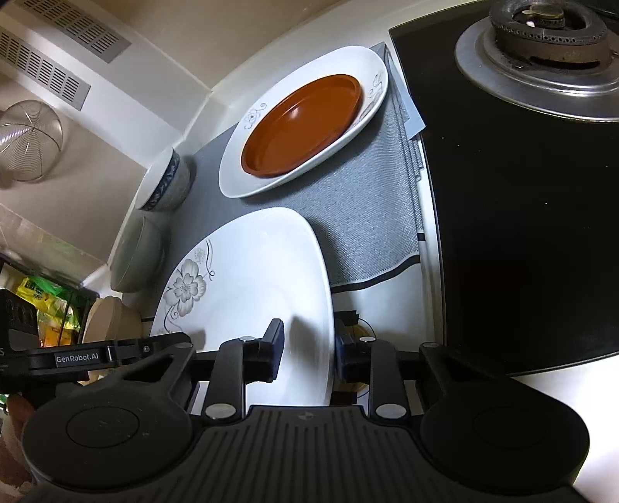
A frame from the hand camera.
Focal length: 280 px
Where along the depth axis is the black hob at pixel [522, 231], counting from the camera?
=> 12.1 cm.
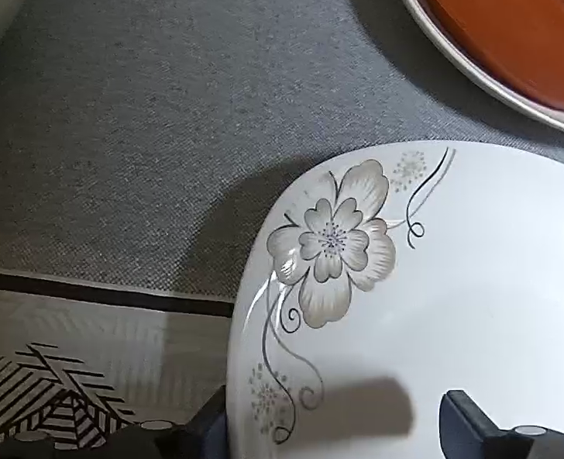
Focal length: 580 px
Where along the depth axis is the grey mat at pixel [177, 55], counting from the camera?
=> 22.1 cm.
